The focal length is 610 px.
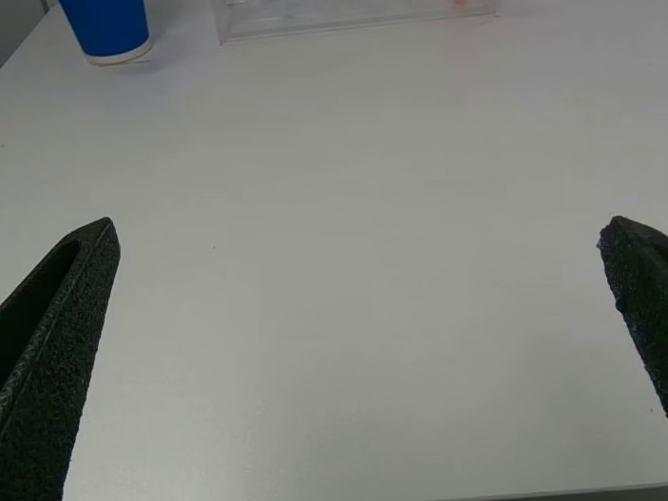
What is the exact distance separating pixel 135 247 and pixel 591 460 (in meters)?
0.247

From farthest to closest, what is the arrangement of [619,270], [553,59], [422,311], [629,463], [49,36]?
1. [49,36]
2. [553,59]
3. [422,311]
4. [629,463]
5. [619,270]

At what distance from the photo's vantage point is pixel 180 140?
421 millimetres

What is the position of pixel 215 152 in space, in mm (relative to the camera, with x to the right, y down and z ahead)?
(-79, -65, 404)

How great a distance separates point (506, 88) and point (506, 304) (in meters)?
0.204

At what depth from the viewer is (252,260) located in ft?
1.058

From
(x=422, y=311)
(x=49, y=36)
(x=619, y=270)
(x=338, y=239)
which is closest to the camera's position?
(x=619, y=270)

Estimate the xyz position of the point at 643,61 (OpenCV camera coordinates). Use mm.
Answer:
(220, -135, 442)

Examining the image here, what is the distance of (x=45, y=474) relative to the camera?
0.280 ft

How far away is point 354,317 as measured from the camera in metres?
0.288

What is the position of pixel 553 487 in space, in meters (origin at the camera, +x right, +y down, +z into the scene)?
(0.079, 0.085, 0.222)

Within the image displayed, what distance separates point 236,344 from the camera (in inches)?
11.09

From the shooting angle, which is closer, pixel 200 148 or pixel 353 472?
pixel 353 472

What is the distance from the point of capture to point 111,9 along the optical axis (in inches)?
19.30

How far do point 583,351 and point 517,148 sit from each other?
15.4cm

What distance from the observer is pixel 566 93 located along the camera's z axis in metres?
0.419

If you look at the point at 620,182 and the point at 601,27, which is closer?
the point at 620,182

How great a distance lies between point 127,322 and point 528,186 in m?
0.228

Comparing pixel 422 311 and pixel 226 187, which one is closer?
pixel 422 311

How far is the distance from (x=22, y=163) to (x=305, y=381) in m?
0.280

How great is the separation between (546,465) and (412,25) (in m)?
0.403

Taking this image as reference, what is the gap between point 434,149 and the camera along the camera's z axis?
38.3 centimetres

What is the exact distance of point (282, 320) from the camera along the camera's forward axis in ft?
0.952
